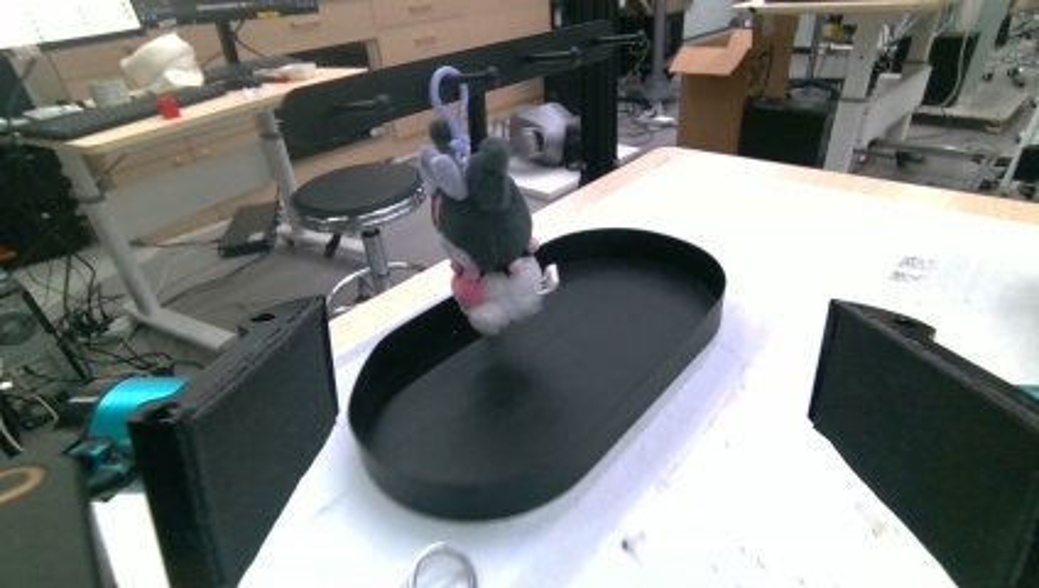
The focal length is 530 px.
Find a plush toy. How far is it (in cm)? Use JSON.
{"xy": [481, 214], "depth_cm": 29.6}
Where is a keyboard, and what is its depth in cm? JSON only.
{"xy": [67, 128], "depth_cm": 109.2}
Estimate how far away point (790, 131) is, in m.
1.967
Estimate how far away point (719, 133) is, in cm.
214.5
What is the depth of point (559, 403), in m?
0.327
